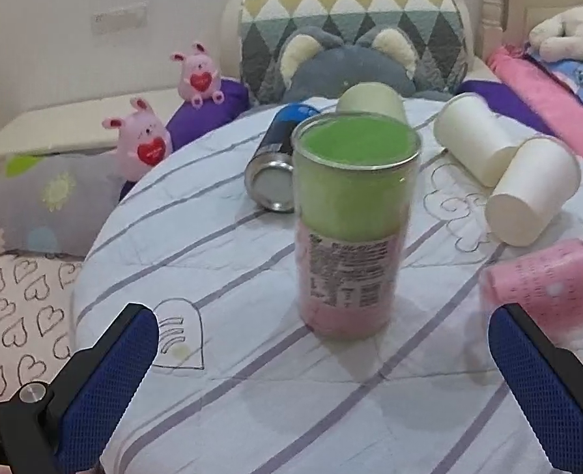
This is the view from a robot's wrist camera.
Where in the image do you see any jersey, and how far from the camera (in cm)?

no jersey visible

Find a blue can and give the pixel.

(277, 160)

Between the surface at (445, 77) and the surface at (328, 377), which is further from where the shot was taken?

surface at (445, 77)

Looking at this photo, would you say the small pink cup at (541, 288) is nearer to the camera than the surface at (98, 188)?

yes

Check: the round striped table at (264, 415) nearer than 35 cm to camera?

yes

